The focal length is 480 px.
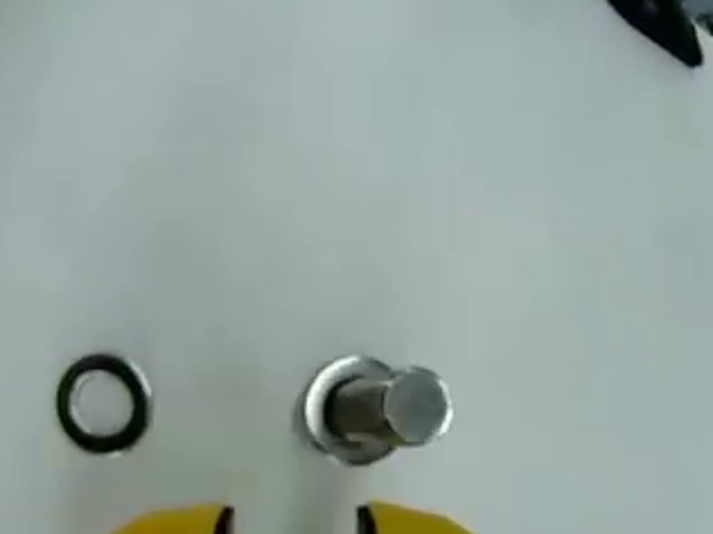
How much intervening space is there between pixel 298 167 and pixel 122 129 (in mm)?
74

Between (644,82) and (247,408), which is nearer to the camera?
(247,408)

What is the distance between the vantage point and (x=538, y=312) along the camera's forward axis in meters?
0.195

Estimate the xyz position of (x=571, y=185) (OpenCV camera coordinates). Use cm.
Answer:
(10.9, -4.1, 22.3)

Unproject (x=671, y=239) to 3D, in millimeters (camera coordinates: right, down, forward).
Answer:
(185, -18, 236)

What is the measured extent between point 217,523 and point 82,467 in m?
0.074

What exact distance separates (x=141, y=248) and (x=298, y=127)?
0.266 feet

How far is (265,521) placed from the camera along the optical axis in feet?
0.471

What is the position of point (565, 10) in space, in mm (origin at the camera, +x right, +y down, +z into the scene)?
(153, -179, 279)

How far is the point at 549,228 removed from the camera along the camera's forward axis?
210mm

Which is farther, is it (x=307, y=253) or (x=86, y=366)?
(x=307, y=253)

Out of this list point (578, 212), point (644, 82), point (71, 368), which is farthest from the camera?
point (644, 82)

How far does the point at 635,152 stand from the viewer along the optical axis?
249mm

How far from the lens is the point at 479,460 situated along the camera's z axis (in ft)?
0.555

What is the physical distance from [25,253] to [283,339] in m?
0.103

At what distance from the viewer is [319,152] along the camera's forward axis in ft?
0.625

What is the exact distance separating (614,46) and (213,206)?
301mm

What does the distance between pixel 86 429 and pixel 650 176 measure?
0.311 meters

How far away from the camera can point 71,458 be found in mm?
132

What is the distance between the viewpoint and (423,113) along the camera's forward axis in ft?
0.691

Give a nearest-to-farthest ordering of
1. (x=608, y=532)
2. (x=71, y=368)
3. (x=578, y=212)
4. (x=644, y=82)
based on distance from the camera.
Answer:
(x=71, y=368) → (x=608, y=532) → (x=578, y=212) → (x=644, y=82)

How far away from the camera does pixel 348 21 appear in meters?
0.219

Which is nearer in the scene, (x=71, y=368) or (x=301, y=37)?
(x=71, y=368)
